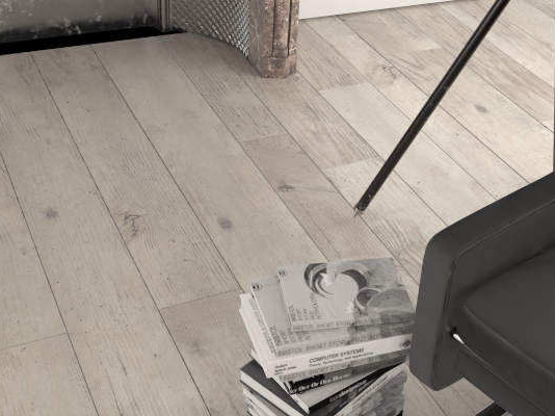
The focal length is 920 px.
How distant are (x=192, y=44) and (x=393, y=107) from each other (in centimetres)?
84

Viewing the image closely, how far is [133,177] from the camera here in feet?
9.03

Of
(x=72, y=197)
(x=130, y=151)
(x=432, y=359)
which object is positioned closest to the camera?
(x=432, y=359)

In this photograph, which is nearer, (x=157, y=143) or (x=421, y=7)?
(x=157, y=143)

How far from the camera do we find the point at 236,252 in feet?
8.13

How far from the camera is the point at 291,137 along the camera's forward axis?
2.98 meters

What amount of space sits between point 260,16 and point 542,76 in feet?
3.66

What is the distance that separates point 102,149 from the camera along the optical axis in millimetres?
2871

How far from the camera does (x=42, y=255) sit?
2.44 m

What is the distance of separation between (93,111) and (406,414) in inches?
61.4

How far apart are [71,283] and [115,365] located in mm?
318

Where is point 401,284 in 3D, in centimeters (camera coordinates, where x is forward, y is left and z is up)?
(183, -25, -15)

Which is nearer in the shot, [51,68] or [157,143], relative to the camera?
[157,143]

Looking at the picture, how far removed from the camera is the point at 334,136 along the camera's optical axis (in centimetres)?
300

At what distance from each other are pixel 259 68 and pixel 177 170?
0.71 meters

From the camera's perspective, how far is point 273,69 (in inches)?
130

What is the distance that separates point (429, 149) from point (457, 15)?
1172 mm

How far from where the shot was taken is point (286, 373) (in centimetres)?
174

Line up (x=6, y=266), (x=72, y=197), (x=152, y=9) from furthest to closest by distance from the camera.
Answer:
(x=152, y=9) > (x=72, y=197) > (x=6, y=266)

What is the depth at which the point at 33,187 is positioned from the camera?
268 centimetres

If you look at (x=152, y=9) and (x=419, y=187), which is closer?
(x=419, y=187)

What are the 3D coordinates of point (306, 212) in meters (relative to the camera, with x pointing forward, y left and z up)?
(2.64, -0.08, -0.01)

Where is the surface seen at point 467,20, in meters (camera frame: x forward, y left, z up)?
(3.86, -0.81, 0.80)
